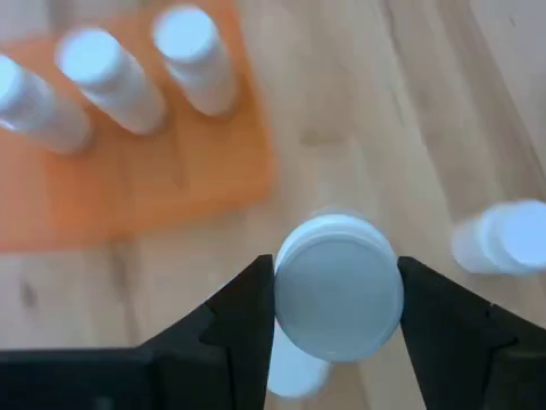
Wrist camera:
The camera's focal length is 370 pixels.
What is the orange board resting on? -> A light wooden surface
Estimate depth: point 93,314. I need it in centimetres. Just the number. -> 26.8
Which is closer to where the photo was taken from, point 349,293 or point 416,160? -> point 349,293
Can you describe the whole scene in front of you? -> You are looking down at a light wooden surface, with a round white-capped container held between your black gripper fingers. Three small white-capped containers are at an orange board in the upper left, and another white one is off to the right. Part of one more white object shows just below the one you are holding.
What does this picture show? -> Your black gripper is holding a white-capped container above a wooden surface, with more small white containers nearby.
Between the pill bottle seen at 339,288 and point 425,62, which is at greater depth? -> point 425,62
